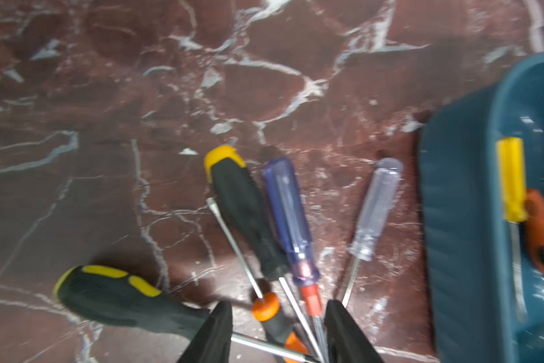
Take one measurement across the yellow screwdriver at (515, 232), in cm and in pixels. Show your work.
Real size ≈ 16.6 cm
Edges: (509, 136), (522, 322)
Apparent size = √((522 − 509)² + (322 − 136)²) = 186 px
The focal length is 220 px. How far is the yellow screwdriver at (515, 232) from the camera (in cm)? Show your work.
Distance from the camera = focal length × real size ÷ apparent size = 220 × 16.6 ÷ 186 = 19.6 cm
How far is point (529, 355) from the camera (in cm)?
20.2
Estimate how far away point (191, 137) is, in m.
0.148
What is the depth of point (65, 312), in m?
0.133
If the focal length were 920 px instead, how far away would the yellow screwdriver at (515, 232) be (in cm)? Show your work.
Distance from the camera = focal length × real size ÷ apparent size = 920 × 16.6 ÷ 186 = 82.1 cm
